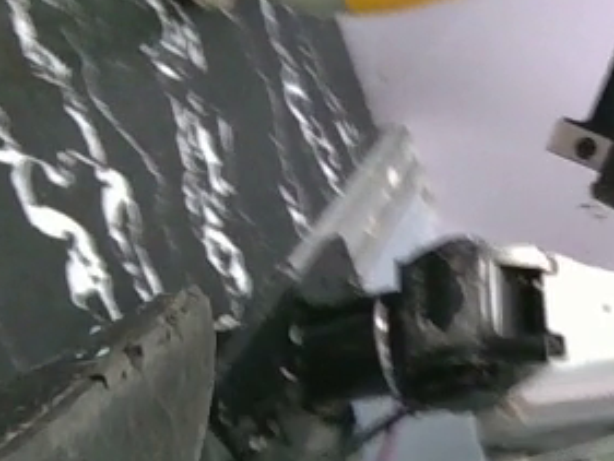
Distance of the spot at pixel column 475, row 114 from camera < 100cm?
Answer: yes
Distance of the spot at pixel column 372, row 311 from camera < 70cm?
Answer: yes
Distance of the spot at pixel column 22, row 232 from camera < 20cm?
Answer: no
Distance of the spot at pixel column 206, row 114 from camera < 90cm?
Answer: yes
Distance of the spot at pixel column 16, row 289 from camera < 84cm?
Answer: yes
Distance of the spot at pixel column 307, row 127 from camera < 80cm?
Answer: yes
